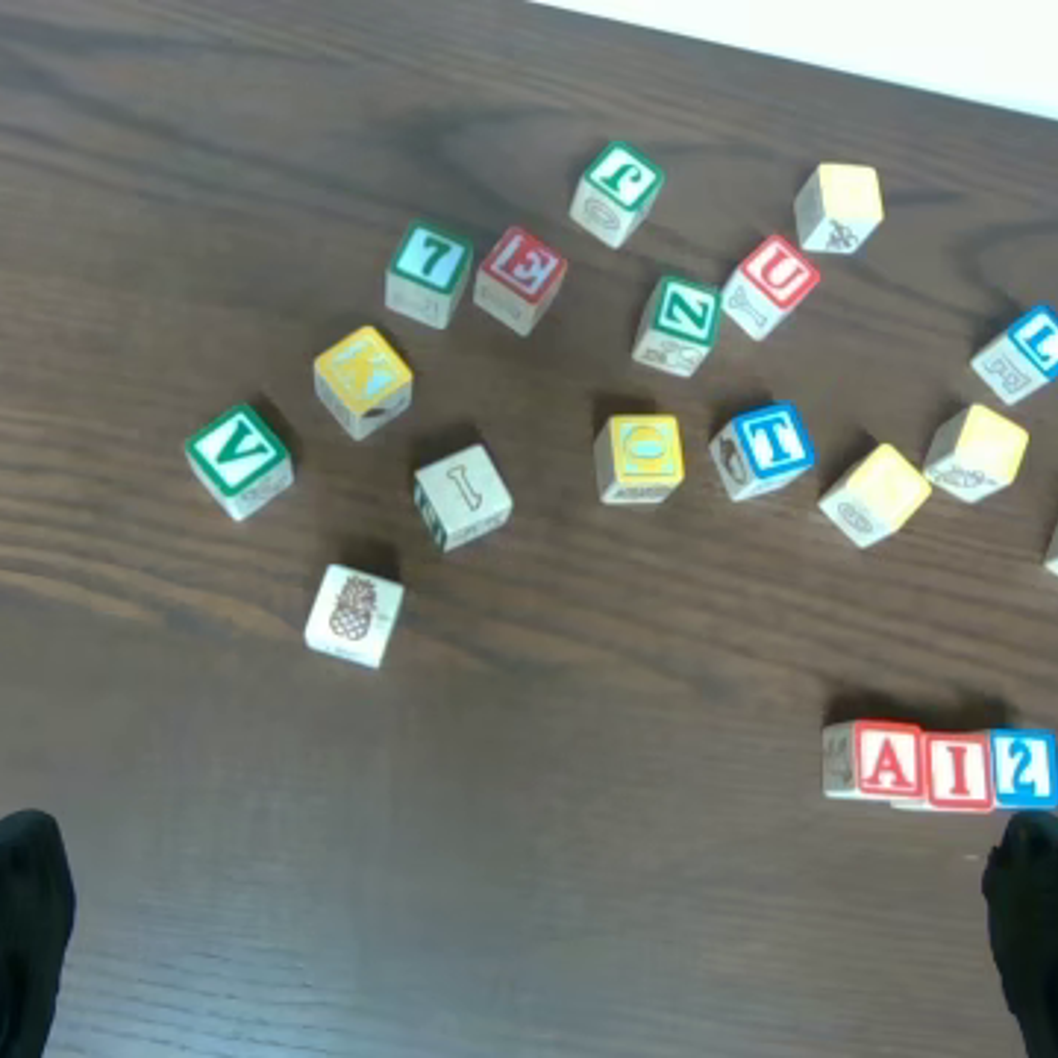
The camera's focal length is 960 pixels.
How wide do my fingers need to spread to hold the block located at (236, 454)? [inches] Edge to edge, the block located at (236, 454) spans 1.3 inches.
The cube located at (771, 280) to the block located at (236, 454), how far? [inches] The block located at (236, 454) lies at a distance from the cube located at (771, 280) of about 9.8 inches.
What's the depth to the block located at (236, 454)? [inches] The camera is separated from the block located at (236, 454) by 14.7 inches.
I want to know how far the cube located at (771, 280) is from the camera. [inches] In camera coordinates, the cube located at (771, 280) has a depth of 17.1 inches.
